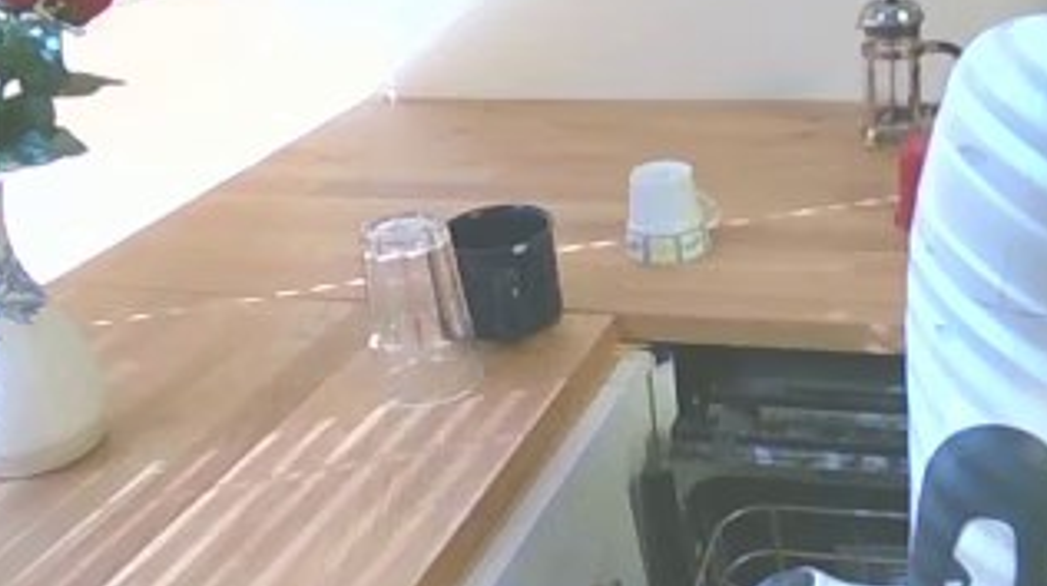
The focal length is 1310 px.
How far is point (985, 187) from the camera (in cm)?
57.6
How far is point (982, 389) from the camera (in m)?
0.585
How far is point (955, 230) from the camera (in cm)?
59.4
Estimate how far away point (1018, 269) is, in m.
0.576
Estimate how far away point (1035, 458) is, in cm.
57.0
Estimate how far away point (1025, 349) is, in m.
0.582
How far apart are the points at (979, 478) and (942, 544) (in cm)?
3.7
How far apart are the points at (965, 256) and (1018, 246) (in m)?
0.027
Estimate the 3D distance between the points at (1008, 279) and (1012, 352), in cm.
3.2
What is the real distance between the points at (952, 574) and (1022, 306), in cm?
12.4
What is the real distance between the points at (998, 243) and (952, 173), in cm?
4.0
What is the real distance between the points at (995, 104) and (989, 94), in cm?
0.6
